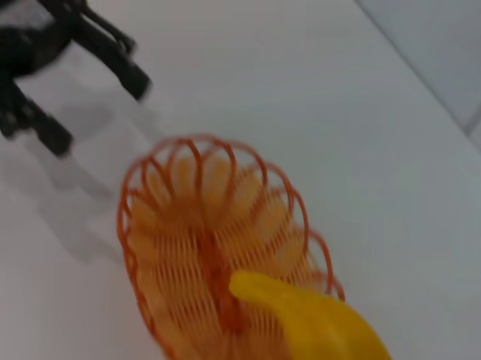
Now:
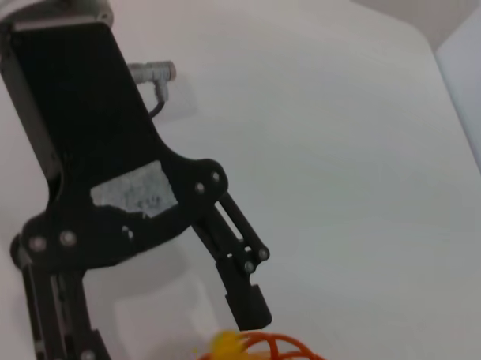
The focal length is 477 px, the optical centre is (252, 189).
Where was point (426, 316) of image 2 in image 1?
[334, 122]
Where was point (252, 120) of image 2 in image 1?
[151, 29]
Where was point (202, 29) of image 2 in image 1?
out of view
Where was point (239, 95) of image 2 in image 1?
[135, 14]
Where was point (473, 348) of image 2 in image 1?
[379, 133]
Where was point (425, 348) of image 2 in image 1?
[338, 142]
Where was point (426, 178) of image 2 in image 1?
[313, 31]
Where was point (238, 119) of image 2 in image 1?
[140, 31]
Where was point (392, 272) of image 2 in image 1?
[299, 101]
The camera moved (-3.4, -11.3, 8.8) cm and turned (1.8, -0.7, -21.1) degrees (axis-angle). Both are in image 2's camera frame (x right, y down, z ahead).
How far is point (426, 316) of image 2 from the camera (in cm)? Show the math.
Same point in image 1: (334, 122)
Lens distortion: small
Without the rotation = (334, 122) rotated by (-1.8, 0.7, 21.1) degrees = (356, 172)
Parallax in y = 172 - 316 = -144 px
Pixels from centre = 172 - 189 = -17 px
Depth = (focal length * move down - pixels from centre * move ahead) / parallax = (477 * (-11.3) - (-17) * 8.8) / (-144) = (-5390.1 - (-149.6)) / (-144) = -5240.5 / (-144) = 36.4 cm
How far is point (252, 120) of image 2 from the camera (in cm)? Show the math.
Same point in image 1: (151, 29)
Lens distortion: small
Without the rotation = (151, 29) rotated by (-1.8, 0.7, 21.1) degrees = (219, 21)
Parallax in y = 21 - 120 = -99 px
Pixels from centre = 21 - 189 = -168 px
Depth = (focal length * move down - pixels from centre * move ahead) / parallax = (477 * (-11.3) - (-168) * 8.8) / (-99) = (-5390.1 - (-1478.4)) / (-99) = -3911.7 / (-99) = 39.5 cm
